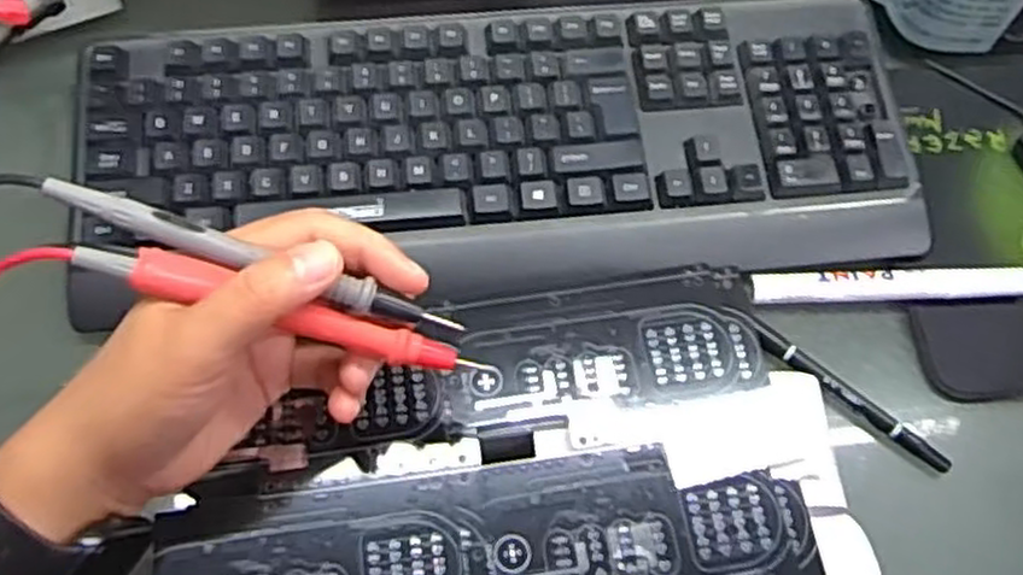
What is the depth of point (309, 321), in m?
0.297
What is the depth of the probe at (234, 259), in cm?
29.9
